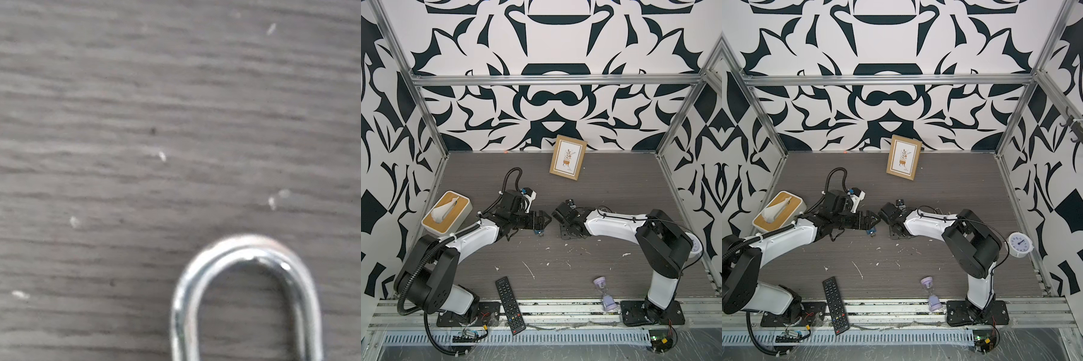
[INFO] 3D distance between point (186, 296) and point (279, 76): 5 cm
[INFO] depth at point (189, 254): 10 cm
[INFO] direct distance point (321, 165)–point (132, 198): 4 cm
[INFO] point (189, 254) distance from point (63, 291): 3 cm
